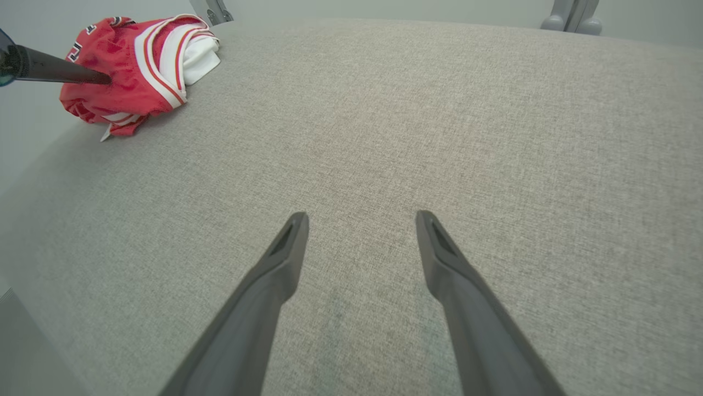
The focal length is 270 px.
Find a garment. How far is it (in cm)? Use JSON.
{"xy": [132, 66], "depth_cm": 28.0}
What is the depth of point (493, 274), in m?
0.14
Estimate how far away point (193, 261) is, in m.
0.19
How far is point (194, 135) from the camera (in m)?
0.27
